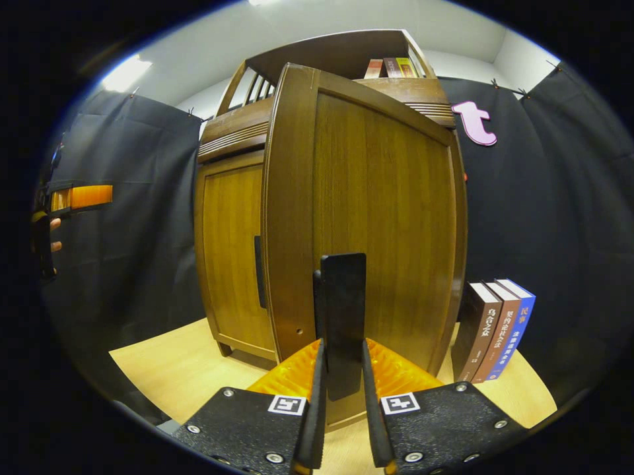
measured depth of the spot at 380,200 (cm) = 20.0
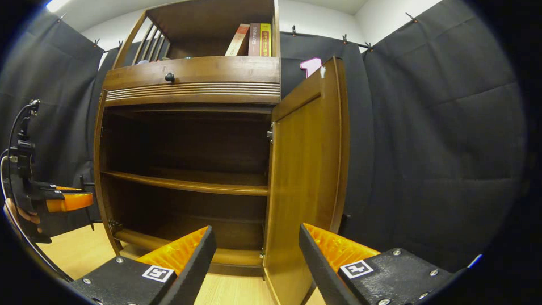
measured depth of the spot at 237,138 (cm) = 80.5
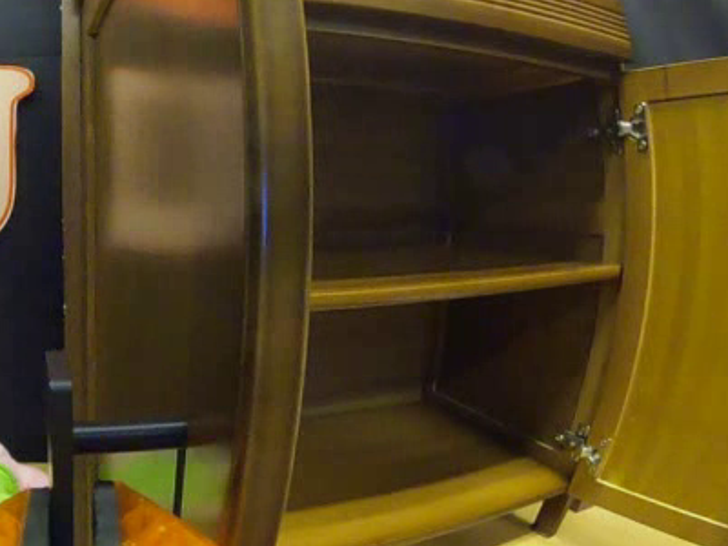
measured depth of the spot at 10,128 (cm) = 69.9
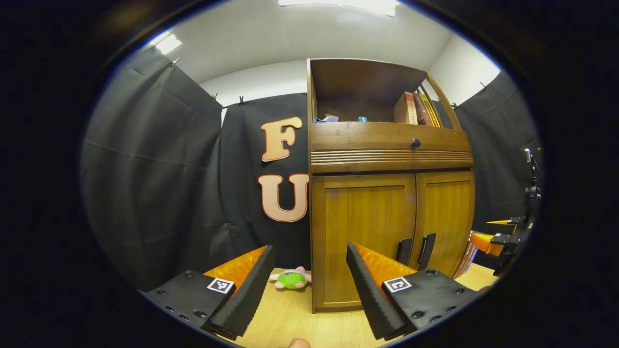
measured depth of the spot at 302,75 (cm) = 150.8
